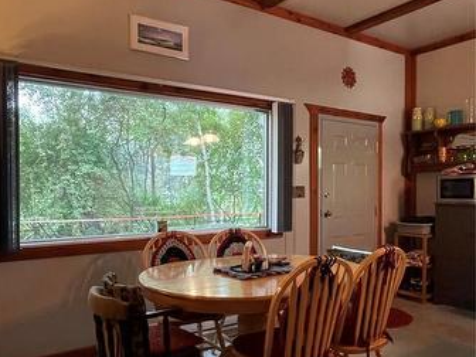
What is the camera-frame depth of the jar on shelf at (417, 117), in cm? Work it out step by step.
Edges: (417, 106), (416, 131)
Physical size across the view ≈ 30.1 cm
Size in the image = √((417 - 416)² + (131 - 106)²) = 25 px
Focal length ≈ 410 px
Depth = focal length · physical size / size in the image = 410 · 30.1 / 25 = 493.6 cm
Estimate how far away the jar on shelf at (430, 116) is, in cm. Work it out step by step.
Edges: (428, 106), (429, 128)
Physical size across the view ≈ 26.6 cm
Size in the image = √((429 - 428)² + (128 - 106)²) = 22 px
Depth = focal length · physical size / size in the image = 410 · 26.6 / 22 = 495.7 cm
